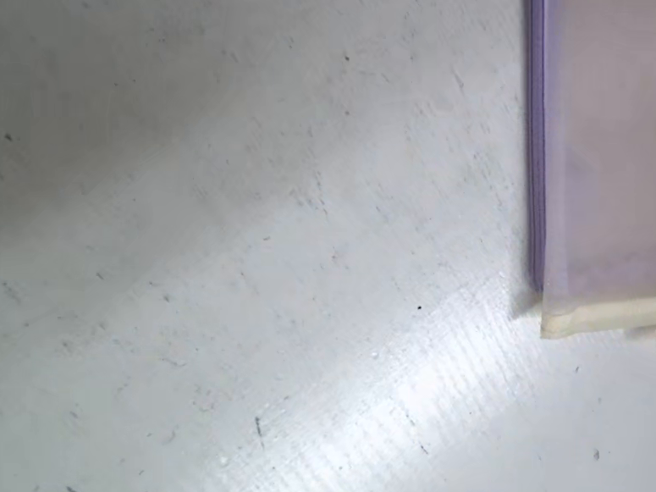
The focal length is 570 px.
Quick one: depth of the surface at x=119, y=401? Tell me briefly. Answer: The distance from the camera to the surface at x=119, y=401 is 226 mm.
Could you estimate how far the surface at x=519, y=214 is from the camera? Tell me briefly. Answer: Along the camera's viewing axis, the surface at x=519, y=214 is 231 mm out.
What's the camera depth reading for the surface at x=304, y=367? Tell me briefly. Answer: The distance from the camera to the surface at x=304, y=367 is 229 mm.
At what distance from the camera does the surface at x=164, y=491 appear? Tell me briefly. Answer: From the lens, the surface at x=164, y=491 is about 230 mm away.
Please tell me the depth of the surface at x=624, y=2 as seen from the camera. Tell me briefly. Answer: The camera sees the surface at x=624, y=2 at a depth of 225 mm.
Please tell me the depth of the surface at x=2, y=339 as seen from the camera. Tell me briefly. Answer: The surface at x=2, y=339 appears at a camera distance of 221 mm.
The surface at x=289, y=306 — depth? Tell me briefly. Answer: Along the camera's viewing axis, the surface at x=289, y=306 is 227 mm out.
